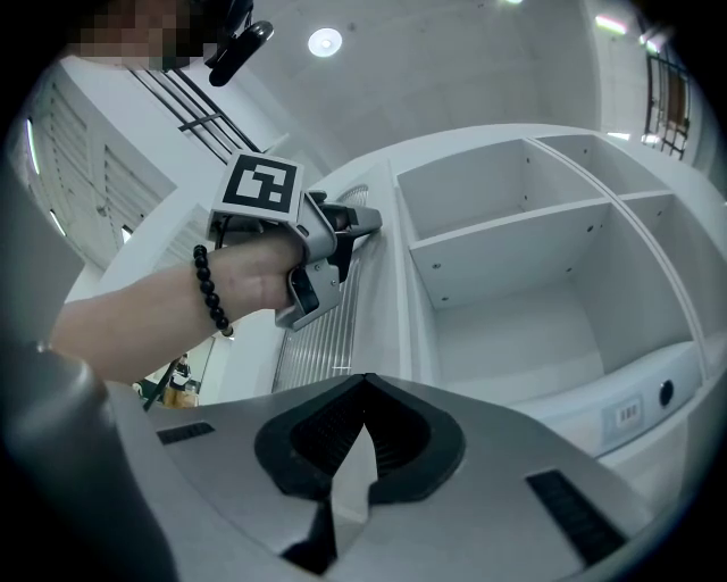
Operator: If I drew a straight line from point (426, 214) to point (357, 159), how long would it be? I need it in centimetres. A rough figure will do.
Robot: As the crow flies, point (426, 214) to point (357, 159) is 181cm.
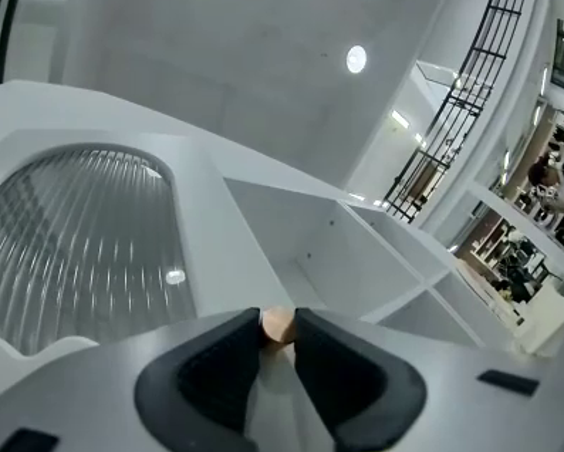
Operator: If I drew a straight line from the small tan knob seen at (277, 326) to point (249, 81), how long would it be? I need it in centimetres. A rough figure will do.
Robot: As the crow flies, the small tan knob seen at (277, 326) to point (249, 81) is 484cm.
